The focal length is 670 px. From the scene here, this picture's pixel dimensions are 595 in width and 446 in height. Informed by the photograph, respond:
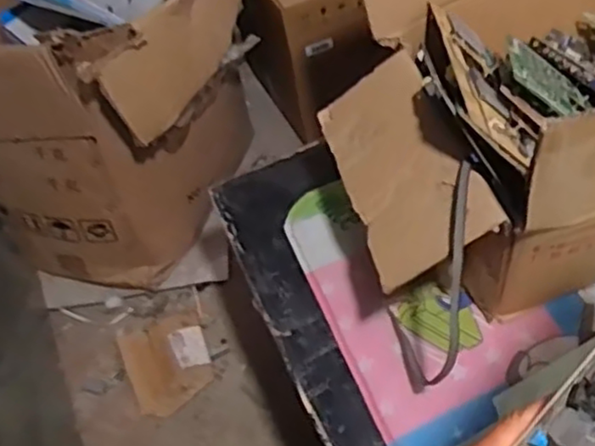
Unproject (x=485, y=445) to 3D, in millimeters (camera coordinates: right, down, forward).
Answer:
(96, 109, 345)

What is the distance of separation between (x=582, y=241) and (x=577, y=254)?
2.3 centimetres

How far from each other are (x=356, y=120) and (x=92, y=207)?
0.476 m

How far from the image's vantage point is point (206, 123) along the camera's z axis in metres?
1.037

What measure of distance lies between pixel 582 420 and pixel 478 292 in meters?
0.352

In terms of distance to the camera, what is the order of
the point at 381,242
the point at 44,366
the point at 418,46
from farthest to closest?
the point at 44,366
the point at 418,46
the point at 381,242

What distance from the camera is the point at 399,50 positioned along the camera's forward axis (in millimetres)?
713

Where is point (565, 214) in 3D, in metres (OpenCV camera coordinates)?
(0.220, -0.008, 0.529)

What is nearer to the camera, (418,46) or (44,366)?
(418,46)

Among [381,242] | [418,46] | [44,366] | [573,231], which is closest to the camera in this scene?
[573,231]

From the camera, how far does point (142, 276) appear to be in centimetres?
111.2

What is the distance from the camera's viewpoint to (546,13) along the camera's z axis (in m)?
0.809

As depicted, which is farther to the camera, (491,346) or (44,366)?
(44,366)

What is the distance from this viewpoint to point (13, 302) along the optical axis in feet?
3.578

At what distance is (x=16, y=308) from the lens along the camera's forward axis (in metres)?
1.094

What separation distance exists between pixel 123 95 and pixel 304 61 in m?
0.375

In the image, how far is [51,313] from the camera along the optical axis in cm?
114.0

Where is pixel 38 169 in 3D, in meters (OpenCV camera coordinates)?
(-0.351, -0.082, 0.976)

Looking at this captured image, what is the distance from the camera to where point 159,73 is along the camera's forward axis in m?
0.871

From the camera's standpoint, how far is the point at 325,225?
809 millimetres

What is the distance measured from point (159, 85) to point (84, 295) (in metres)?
0.452

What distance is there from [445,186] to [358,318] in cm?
19.9
